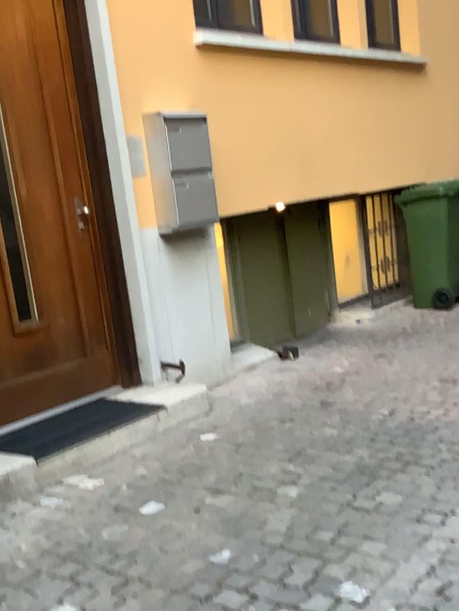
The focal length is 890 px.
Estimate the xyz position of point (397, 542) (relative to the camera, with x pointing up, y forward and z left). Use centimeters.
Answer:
(-83, 308, -59)

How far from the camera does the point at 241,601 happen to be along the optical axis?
2.75m

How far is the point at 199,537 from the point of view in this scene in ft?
10.6

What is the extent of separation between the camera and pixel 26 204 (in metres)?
4.65

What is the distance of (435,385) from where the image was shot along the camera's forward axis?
16.2 ft

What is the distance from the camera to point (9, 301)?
14.8 feet

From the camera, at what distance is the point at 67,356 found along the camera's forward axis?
484 centimetres

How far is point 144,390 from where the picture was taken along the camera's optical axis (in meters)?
4.95

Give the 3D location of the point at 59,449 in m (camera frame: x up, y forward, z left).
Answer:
(-0.68, 4.19, 0.80)

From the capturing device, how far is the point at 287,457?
13.1ft

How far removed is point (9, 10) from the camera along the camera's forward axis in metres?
4.58

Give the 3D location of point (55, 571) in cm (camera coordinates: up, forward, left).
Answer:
(-92, 303, 60)
